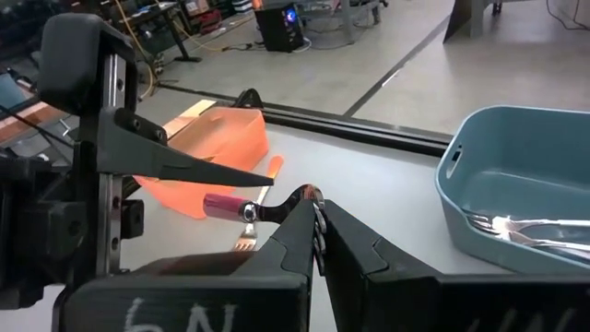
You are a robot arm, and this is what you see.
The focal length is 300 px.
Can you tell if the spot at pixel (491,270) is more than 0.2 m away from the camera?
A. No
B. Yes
B

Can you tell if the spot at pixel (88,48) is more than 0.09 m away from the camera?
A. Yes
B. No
A

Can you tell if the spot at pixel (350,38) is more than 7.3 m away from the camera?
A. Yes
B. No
B

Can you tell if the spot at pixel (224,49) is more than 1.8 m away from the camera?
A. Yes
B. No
A

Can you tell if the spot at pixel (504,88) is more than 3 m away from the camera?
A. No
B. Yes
A

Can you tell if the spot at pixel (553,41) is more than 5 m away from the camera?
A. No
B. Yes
A

